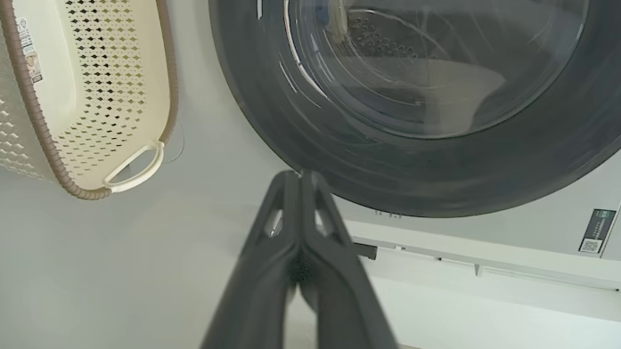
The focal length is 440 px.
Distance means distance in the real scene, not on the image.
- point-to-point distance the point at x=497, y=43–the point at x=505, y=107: 3in
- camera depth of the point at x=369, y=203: 22in
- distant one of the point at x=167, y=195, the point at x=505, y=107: The point at x=167, y=195
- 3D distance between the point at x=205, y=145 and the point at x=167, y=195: 5in
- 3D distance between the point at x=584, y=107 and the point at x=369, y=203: 10in
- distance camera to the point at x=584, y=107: 18in
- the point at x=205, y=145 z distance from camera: 24in
